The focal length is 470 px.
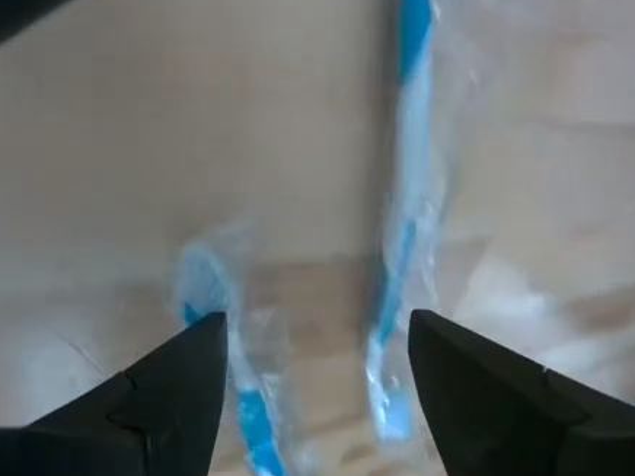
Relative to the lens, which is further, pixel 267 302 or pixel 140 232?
pixel 267 302

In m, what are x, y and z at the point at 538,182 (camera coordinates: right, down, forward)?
(0.080, -0.020, 0.178)

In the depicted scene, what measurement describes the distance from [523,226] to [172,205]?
141mm

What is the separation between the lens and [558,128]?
166 mm

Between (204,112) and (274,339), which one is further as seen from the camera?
(274,339)

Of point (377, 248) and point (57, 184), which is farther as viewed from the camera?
point (377, 248)

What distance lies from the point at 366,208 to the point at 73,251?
79mm

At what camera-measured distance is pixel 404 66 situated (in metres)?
0.12

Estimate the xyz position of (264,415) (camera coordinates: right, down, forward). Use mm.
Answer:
(-20, 67, 174)

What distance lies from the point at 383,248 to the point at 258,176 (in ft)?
0.18

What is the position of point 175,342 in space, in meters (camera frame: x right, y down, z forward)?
(-0.026, 0.019, 0.083)

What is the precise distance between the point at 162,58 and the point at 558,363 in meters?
0.31

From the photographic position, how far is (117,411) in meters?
0.06

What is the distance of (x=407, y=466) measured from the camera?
28.2 cm

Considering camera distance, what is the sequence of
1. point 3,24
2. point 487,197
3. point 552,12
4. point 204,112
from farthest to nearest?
point 487,197 → point 552,12 → point 204,112 → point 3,24

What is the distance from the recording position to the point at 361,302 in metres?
0.17

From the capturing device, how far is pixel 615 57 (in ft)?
0.52

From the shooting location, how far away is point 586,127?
17.4 cm

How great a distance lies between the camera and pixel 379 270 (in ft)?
0.52

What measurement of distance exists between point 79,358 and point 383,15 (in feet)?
0.37

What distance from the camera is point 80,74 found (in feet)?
0.27

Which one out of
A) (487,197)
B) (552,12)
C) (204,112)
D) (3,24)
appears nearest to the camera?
(3,24)

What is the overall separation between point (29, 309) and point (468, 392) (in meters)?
0.09
